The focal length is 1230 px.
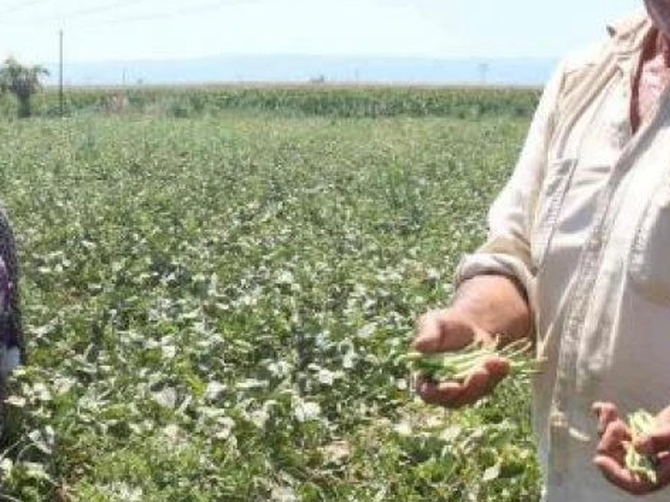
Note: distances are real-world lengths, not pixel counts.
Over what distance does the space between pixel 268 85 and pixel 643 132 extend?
61467mm

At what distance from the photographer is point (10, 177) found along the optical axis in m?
13.7

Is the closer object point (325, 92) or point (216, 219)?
point (216, 219)

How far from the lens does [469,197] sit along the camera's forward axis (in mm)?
12549

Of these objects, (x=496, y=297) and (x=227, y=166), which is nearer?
(x=496, y=297)

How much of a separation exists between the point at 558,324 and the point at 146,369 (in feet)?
11.0

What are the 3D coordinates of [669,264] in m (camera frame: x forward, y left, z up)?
(1.71, -0.44, -0.02)

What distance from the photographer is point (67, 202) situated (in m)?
11.0

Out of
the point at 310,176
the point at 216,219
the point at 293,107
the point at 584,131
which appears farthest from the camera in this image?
the point at 293,107

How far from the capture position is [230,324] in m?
5.66

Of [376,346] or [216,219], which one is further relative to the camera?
[216,219]

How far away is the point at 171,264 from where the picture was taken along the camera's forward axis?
7473 millimetres

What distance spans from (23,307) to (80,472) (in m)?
2.00

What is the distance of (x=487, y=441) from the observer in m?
4.25

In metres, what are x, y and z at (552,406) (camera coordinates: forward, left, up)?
(1.93, -0.33, -0.24)

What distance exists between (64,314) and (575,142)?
4.33 metres

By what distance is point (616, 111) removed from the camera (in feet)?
6.18

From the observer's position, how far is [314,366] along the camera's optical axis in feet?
17.0

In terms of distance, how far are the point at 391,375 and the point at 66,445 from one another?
1.55 meters

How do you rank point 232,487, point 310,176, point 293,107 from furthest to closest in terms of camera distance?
1. point 293,107
2. point 310,176
3. point 232,487

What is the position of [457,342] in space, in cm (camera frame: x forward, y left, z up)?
(195, -19, -14)

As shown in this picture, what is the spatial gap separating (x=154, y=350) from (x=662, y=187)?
147 inches

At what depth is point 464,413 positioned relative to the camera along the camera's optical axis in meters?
4.46
